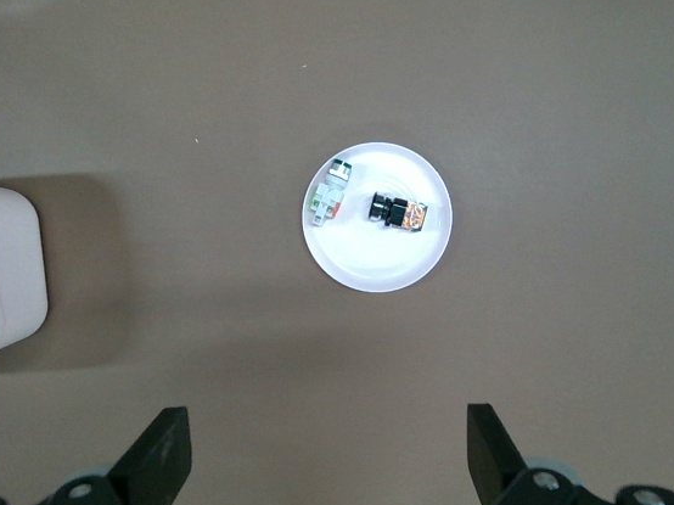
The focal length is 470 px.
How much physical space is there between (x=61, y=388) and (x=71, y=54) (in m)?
0.44

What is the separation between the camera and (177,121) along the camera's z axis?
61.0 centimetres

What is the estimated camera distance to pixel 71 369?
649mm

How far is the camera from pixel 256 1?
0.59 m

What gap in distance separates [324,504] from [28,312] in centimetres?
44.8

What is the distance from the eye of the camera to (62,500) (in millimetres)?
104

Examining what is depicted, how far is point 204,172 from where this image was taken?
0.61 m

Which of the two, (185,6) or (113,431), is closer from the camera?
(185,6)

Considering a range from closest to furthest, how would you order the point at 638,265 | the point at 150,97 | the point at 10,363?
1. the point at 638,265
2. the point at 150,97
3. the point at 10,363

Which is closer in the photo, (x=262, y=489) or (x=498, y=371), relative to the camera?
(x=498, y=371)

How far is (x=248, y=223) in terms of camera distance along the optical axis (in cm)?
61.2

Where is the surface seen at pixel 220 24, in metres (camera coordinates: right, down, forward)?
(-0.147, -0.289, 0.596)

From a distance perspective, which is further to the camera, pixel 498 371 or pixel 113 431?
pixel 113 431

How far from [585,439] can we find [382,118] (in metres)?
0.48

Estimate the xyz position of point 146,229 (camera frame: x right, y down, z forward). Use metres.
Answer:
(-0.248, -0.030, 0.625)

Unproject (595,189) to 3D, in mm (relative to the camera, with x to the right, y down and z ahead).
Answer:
(321, -79, 566)

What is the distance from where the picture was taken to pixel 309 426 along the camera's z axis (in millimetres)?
624

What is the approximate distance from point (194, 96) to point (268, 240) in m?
0.21

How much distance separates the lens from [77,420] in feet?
2.14

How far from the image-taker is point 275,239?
2.002 feet

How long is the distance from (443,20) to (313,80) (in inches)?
7.01

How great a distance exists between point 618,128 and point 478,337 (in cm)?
31.2

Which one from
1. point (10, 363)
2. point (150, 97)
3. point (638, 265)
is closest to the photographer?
point (638, 265)
